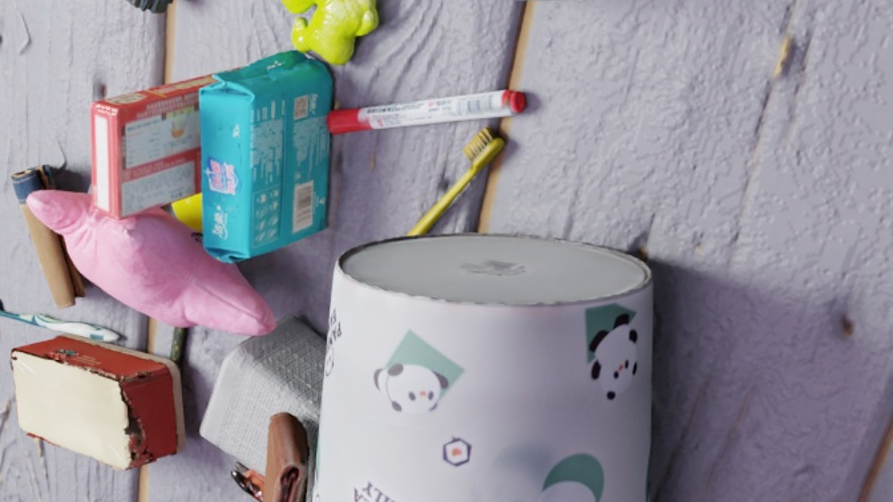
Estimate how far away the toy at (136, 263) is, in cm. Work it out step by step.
Edge pixels: (40, 191), (258, 335)
True size across the view ~ 18.9 cm
Size in the image = sqrt((258 - 40)**2 + (335 - 191)**2) = 261 px
Focal length ~ 1220 px
Depth = focal length * true size / size in the image = 1220 * 18.9 / 261 = 88.3 cm
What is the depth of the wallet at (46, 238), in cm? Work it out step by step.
Edge pixels: (30, 167), (68, 307)
True size across the view ~ 12.2 cm
Size in the image = sqrt((68 - 30)**2 + (307 - 167)**2) = 145 px
Depth = focal length * true size / size in the image = 1220 * 12.2 / 145 = 102.6 cm
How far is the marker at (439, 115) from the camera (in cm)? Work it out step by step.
Edge pixels: (326, 124), (527, 101)
True size across the view ~ 13.1 cm
Size in the image = sqrt((527 - 326)**2 + (124 - 101)**2) = 202 px
Depth = focal length * true size / size in the image = 1220 * 13.1 / 202 = 79.1 cm
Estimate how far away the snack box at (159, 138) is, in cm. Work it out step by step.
Edge pixels: (212, 77), (97, 207)
True size across the view ~ 11.9 cm
Size in the image = sqrt((212 - 97)**2 + (207 - 77)**2) = 174 px
Depth = focal length * true size / size in the image = 1220 * 11.9 / 174 = 83.4 cm
